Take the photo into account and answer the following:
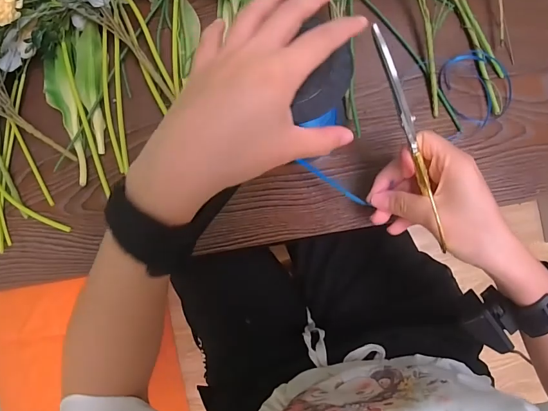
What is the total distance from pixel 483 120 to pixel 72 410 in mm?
415

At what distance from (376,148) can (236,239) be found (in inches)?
5.63

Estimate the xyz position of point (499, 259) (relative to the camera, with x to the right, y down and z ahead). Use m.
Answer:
(0.151, 0.034, 0.234)

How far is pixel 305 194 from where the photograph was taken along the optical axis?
338mm

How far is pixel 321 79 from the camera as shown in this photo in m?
0.25

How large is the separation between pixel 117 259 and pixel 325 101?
0.16m

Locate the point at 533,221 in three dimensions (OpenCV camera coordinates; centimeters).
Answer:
(78.5, 3.3, 102.1)

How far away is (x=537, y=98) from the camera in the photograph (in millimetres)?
326

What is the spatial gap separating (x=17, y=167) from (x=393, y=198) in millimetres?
404

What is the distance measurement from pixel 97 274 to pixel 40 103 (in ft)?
1.01

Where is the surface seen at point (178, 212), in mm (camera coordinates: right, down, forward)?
(-47, 3, 192)

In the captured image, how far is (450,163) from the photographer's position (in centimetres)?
24.4

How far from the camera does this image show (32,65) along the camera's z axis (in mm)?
410

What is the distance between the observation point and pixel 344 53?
25.1 cm

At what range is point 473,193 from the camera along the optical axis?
238mm

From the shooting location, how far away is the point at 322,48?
21.0 centimetres

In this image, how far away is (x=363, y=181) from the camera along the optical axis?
32.7cm
